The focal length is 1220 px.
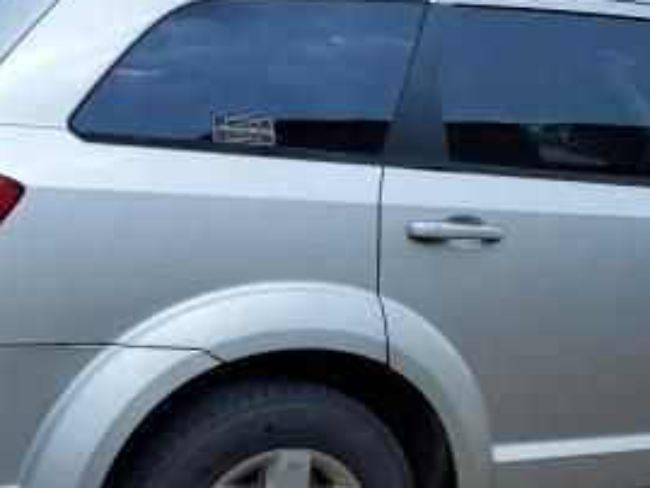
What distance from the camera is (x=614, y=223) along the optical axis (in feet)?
10.7

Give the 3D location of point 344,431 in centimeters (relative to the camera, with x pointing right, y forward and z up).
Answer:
(5, 293, -45)

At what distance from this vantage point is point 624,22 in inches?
138

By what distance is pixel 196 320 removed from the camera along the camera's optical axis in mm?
2768

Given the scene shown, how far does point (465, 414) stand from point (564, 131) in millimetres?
829

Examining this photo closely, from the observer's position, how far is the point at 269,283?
286 cm

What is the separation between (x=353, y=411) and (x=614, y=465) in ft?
2.79

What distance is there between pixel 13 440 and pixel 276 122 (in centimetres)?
96

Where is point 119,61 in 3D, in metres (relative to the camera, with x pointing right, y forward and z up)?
(-0.46, 2.86, 0.41)

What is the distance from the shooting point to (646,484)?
341 cm

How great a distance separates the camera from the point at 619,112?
342 cm

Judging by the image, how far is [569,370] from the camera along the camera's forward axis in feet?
10.6

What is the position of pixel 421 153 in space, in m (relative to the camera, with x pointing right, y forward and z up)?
(0.25, 3.09, 0.23)

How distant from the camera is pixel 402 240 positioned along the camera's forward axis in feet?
9.83

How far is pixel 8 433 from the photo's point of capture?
268 centimetres
